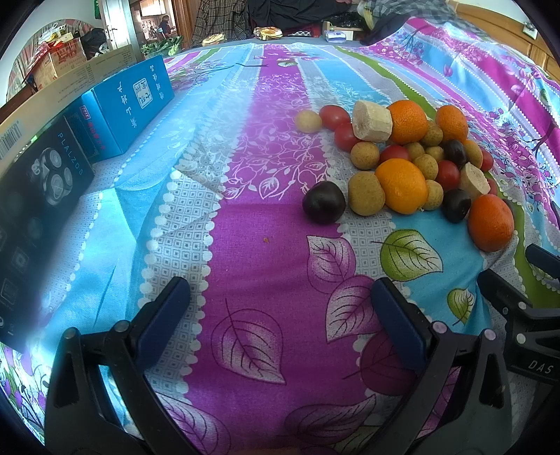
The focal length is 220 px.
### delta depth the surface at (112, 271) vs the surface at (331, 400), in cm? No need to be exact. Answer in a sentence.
Behind the surface at (331, 400), at a greater camera distance, sits the surface at (112, 271), by 4 cm.

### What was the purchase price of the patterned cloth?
The photo cannot show that.

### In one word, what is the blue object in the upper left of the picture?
Box

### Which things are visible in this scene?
Patterned cloth, round produce-like items, boxes, black gripper

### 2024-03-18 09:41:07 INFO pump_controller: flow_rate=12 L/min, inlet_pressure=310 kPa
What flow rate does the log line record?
The recorded flow rate is 12 L/min.

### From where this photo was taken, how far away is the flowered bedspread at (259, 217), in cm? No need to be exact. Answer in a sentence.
The flowered bedspread at (259, 217) is at a depth of 13 cm.

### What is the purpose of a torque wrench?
Tightening fasteners to a set torque

